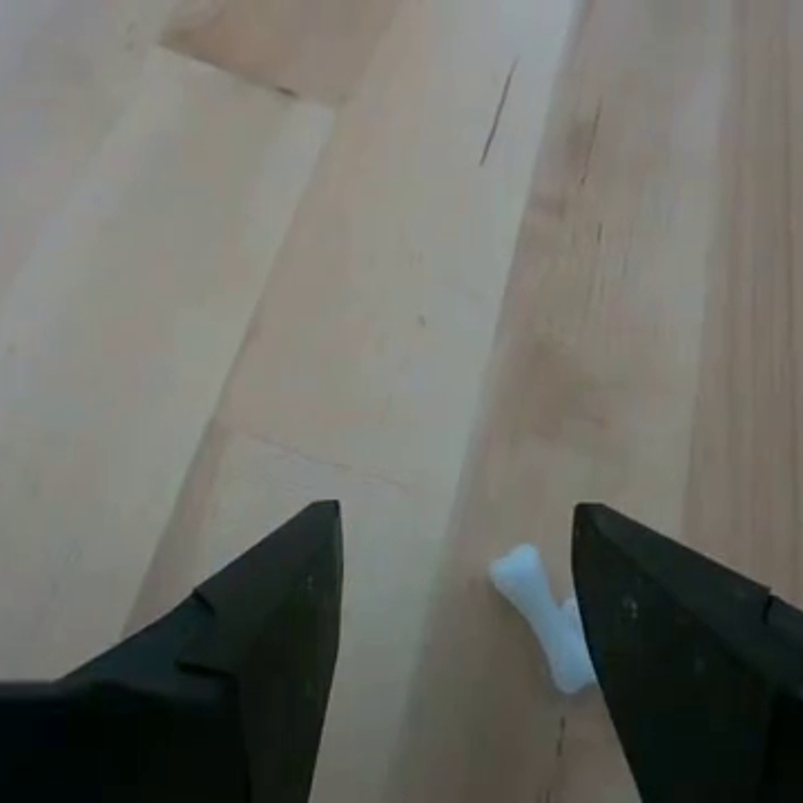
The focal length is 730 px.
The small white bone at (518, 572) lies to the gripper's right.
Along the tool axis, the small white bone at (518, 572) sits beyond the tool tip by 1.3 cm.
